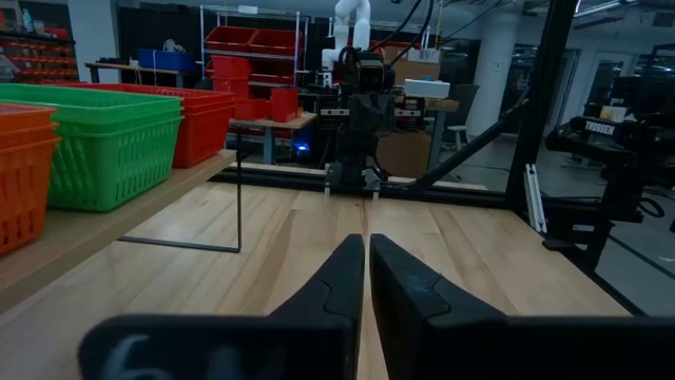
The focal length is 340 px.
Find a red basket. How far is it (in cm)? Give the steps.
Pixel: (228, 38)
Opposite edges: (207, 37), (250, 40)
Size in pixels = sqrt((250 - 207)**2 + (40 - 37)**2) = 43 px
Real size ~ 59.7 cm
Depth = focal length * real size / size in pixels = 340 * 59.7 / 43 = 472.0 cm
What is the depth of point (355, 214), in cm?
68.7
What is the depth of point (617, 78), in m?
5.012
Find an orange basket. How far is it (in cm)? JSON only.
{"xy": [26, 158], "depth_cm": 17.3}
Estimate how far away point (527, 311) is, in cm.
42.8
